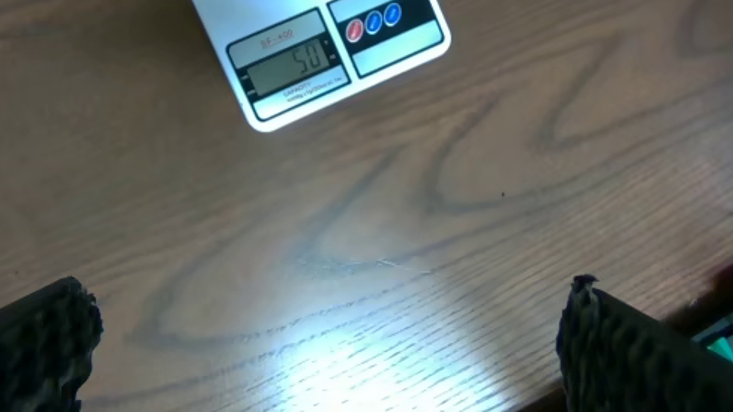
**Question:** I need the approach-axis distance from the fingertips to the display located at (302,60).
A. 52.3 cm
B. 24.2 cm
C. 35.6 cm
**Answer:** B. 24.2 cm

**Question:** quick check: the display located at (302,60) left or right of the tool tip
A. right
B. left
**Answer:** B. left

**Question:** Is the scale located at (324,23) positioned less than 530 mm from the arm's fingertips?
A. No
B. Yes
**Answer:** B. Yes

